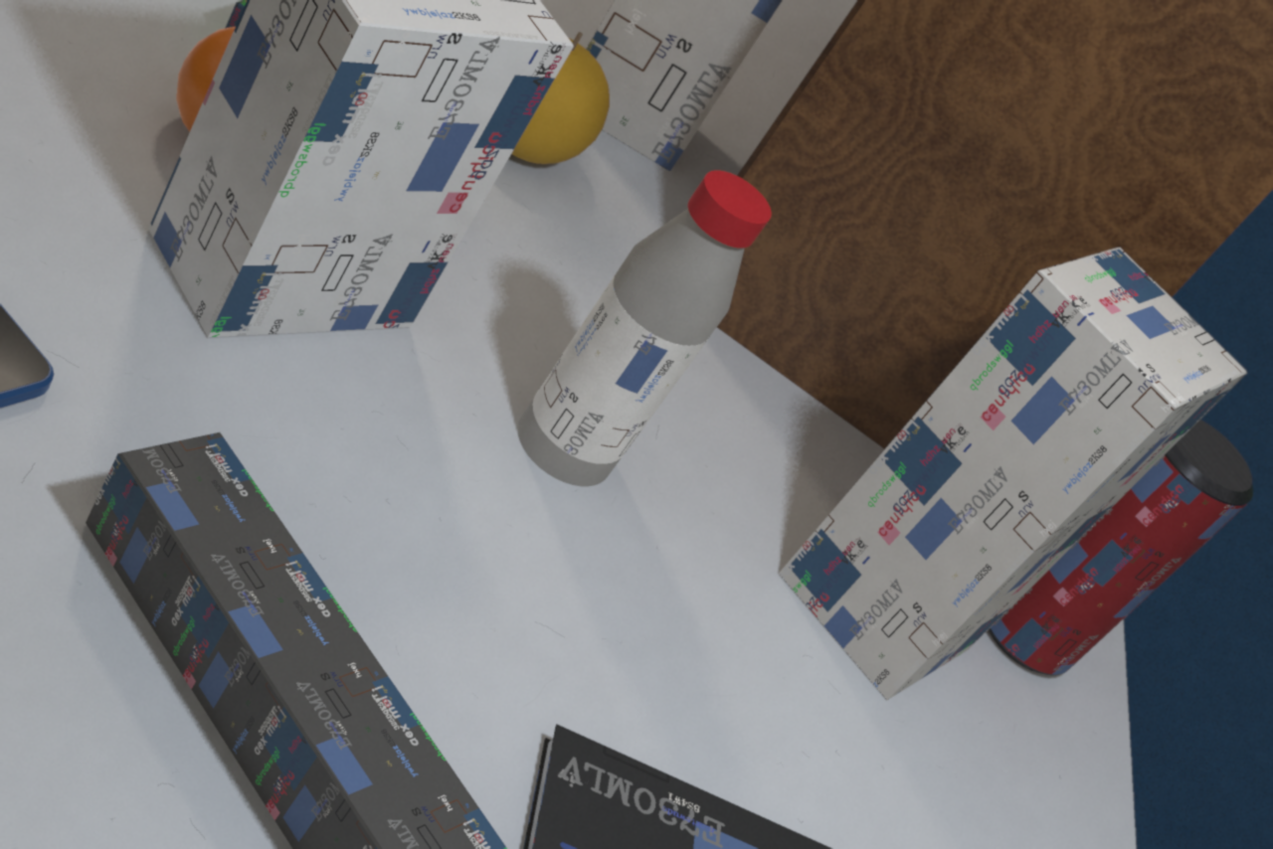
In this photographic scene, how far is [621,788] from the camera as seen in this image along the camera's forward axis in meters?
0.611

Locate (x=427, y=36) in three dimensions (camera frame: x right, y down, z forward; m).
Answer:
(-0.075, -0.139, 0.612)

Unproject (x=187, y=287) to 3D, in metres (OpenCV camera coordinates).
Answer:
(-0.180, -0.055, 0.688)

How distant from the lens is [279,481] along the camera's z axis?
0.646 metres

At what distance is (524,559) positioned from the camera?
68.4 centimetres

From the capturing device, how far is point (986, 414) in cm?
67.7

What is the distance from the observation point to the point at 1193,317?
10.887 ft

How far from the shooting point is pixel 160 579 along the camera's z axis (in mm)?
561

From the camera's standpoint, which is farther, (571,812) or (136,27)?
(136,27)

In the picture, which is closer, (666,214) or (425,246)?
(425,246)

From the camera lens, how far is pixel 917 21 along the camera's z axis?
2.510ft

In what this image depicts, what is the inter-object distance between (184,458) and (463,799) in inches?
5.91

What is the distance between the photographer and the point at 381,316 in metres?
0.731

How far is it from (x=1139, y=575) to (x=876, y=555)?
125mm

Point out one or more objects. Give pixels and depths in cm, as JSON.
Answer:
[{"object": "can", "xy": [1127, 553], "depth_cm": 75.1}]

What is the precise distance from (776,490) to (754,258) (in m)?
0.122

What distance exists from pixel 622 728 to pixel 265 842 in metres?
0.157

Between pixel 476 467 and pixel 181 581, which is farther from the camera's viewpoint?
pixel 476 467
